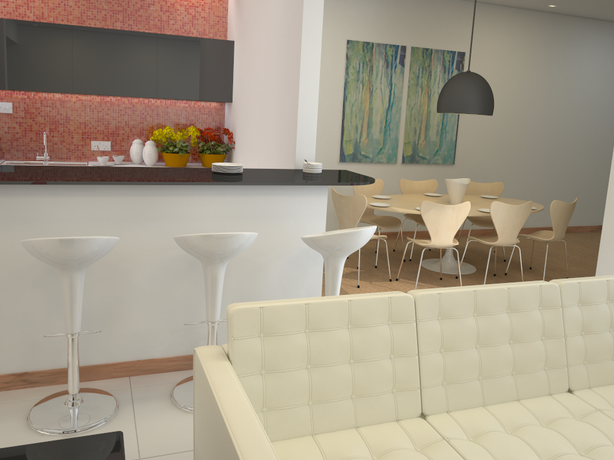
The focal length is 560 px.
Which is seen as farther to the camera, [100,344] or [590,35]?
[590,35]

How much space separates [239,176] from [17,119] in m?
3.35

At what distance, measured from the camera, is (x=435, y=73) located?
720 cm

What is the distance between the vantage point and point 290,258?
365cm

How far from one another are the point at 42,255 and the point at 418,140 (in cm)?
558

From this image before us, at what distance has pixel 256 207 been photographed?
11.4 feet

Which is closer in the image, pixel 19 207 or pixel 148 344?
pixel 19 207

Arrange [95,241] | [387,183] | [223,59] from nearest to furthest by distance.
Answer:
[95,241], [223,59], [387,183]

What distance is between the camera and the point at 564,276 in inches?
244

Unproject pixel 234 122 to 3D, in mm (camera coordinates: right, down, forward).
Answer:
(-780, -1160, 5951)

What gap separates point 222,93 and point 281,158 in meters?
1.89

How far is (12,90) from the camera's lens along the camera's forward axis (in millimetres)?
5271

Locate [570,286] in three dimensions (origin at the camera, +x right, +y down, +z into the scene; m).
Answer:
(1.24, 0.27, 2.64)

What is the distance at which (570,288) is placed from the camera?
2639 mm

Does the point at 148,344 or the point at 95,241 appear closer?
the point at 95,241

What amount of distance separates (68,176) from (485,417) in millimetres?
2505

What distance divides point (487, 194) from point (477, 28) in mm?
2269

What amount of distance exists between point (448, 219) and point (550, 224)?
4082mm

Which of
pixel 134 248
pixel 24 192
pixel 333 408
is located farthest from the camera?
pixel 134 248

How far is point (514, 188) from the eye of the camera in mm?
8088

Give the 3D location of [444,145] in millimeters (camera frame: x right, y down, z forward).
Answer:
(1856, -1142, 7486)

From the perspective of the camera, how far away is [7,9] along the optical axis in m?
5.40

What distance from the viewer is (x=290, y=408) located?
6.96ft
